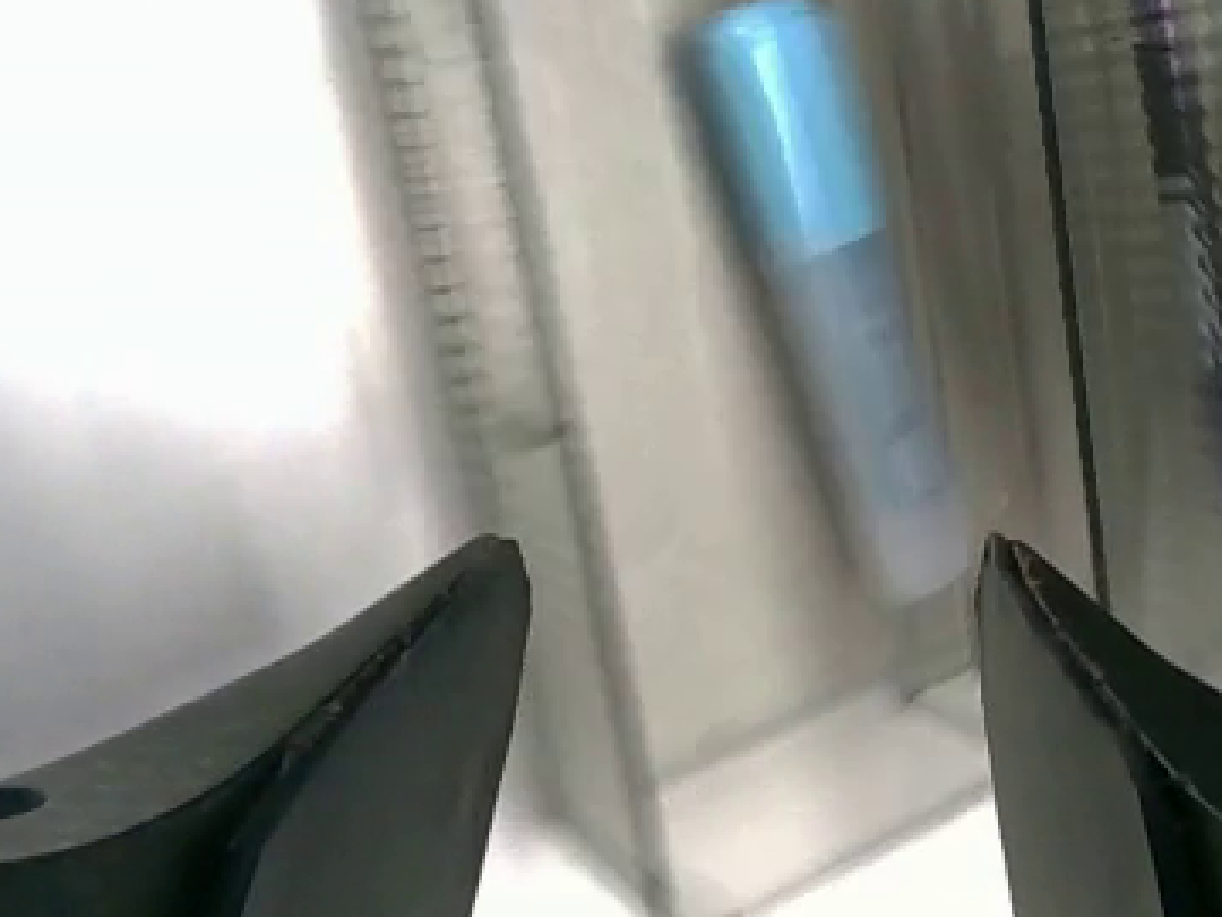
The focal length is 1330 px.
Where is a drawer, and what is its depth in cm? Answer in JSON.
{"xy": [449, 198], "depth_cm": 23.1}
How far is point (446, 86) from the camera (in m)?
0.23
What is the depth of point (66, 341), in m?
0.20
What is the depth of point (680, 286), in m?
0.26
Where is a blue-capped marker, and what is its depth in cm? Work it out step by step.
Position in the image: (826, 286)
Endpoints: (750, 0), (901, 606)
Span in the image = √((901 - 750)² + (606 - 0)²) = 625 px
Actual span ≈ 12.2 cm
Depth = focal length · actual span / span in the image = 1330 · 12.2 / 625 = 26.0 cm
